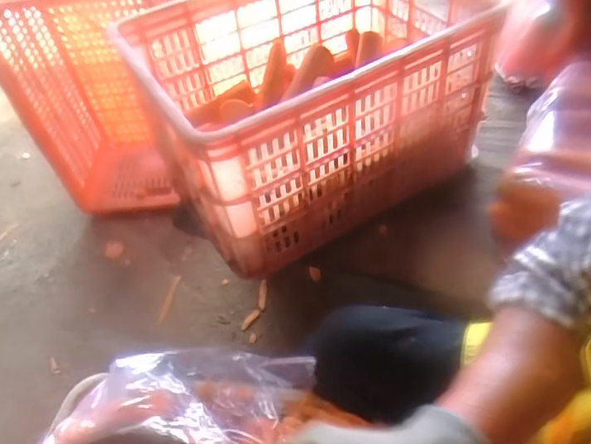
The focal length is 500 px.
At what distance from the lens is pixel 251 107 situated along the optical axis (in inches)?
35.07

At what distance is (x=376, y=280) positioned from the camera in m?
1.042

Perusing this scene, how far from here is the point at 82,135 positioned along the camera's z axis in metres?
1.214

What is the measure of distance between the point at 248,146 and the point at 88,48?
72.1cm

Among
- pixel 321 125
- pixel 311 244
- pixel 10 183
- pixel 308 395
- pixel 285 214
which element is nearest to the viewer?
pixel 308 395

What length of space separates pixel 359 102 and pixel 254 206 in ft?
0.627

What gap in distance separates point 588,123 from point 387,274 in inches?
19.85

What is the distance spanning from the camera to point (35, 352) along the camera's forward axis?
99.7 cm

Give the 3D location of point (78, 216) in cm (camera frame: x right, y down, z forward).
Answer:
(-50.5, -1.0, 119.0)

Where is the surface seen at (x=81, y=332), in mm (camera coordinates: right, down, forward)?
(-434, 228, 1024)

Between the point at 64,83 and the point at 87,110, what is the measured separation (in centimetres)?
8.6

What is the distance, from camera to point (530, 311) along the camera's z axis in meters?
0.337

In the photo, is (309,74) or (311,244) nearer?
(311,244)

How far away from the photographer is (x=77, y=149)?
1.184 metres

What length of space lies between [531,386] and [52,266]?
109.6cm

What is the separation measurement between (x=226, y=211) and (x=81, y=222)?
667mm

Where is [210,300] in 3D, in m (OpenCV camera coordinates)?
(-0.174, 0.165, 1.032)

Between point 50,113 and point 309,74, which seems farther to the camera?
point 50,113

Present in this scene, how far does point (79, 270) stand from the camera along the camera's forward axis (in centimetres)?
112.3

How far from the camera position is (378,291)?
1.065 meters

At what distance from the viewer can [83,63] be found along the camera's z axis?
1.171 m

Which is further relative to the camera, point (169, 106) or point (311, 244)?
point (311, 244)

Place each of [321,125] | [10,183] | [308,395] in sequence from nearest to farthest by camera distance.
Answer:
[308,395] → [321,125] → [10,183]
